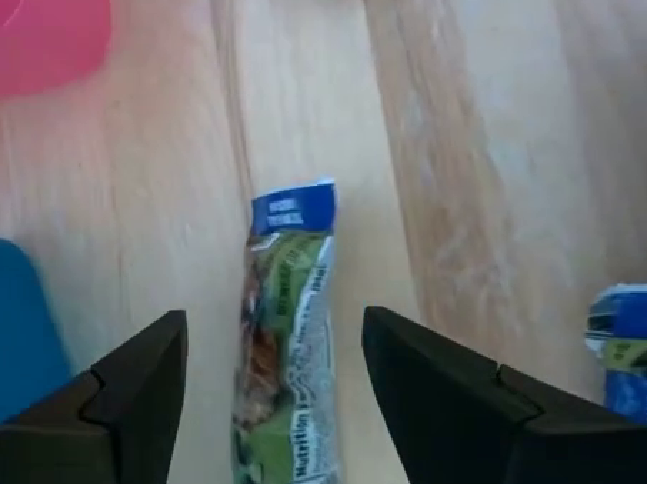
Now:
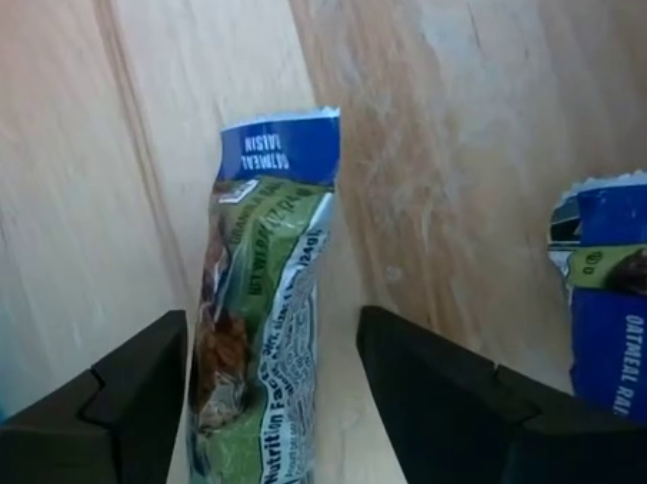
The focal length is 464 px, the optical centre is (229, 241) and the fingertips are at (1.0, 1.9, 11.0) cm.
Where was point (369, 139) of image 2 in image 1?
[439, 231]
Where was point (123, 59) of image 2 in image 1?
[245, 148]
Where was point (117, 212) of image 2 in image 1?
[221, 265]
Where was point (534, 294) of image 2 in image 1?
[572, 371]
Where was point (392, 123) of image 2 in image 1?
[459, 220]
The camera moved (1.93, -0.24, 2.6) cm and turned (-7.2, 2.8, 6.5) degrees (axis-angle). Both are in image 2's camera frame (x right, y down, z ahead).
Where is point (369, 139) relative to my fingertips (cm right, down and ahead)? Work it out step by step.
In image 1: (439, 231)
Lens distortion: small
Corrected for the turn = (439, 231) rotated by (7.2, -2.8, -6.5) degrees = (409, 151)
Disparity in x = 409 − 369 = 40 px
Pixels from centre = 409 − 229 = 180 px
Depth = (focal length × move right − pixels from centre × move ahead) / disparity = (464 × 1.93 − 180 × 2.6) / 40 = (895.52 − 468) / 40 = 427.52 / 40 = 10.7 cm
Right of the camera = (x − centre x) × depth / focal length = (369 − 229) × 10.7 / 464 = 3.2 cm
Down from the camera = (y − centre y) × depth / focal length = (139 − 241) × 10.7 / 464 = -2.4 cm
From the fingertips = (right, down, depth) − fingertips = (3.2, -2.4, 10.7) − (1.0, 1.9, 11.0) = (2.2, -4.3, -0.3) cm
Between the fingers? no
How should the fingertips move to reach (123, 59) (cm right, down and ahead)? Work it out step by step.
In image 1: (245, 148)
Lens distortion: small
Corrected for the turn = (245, 148) rotated by (7.2, -2.8, -6.5) degrees = (208, 86)
Disparity in x = 208 − 123 = 85 px
Pixels from centre = 208 − 229 = -21 px
Depth = (focal length × move right − pixels from centre × move ahead) / disparity = (464 × 1.93 − (-21) × 2.6) / 85 = (895.52 − (-54.6)) / 85 = 950.12 / 85 = 11.2 cm
Right of the camera = (x − centre x) × depth / focal length = (123 − 229) × 11.2 / 464 = -2.6 cm
Down from the camera = (y − centre y) × depth / focal length = (59 − 241) × 11.2 / 464 = -4.4 cm
From the fingertips = (right, down, depth) − fingertips = (-2.6, -4.4, 11.2) − (1.0, 1.9, 11.0) = (-3.6, -6.3, 0.2) cm
Between the fingers? no
